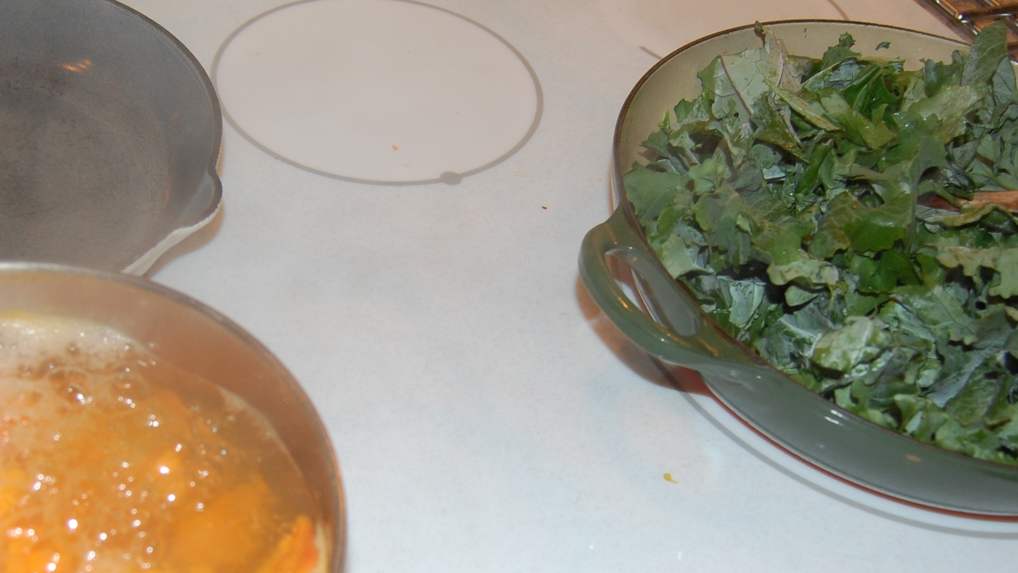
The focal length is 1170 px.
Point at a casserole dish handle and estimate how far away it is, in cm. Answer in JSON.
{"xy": [661, 306], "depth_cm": 49.0}
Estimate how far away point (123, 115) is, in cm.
57.1
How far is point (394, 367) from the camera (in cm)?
51.7
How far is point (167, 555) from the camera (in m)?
0.382
